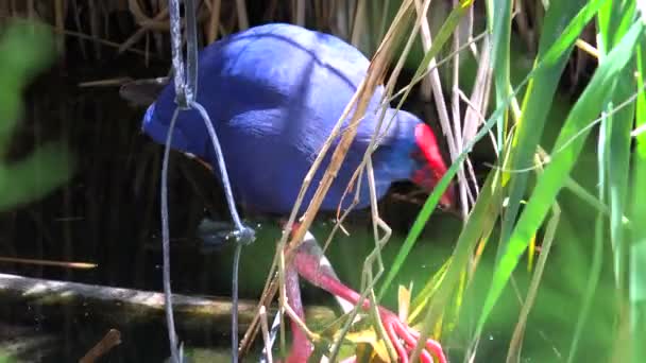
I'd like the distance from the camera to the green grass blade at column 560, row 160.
Around 122 cm
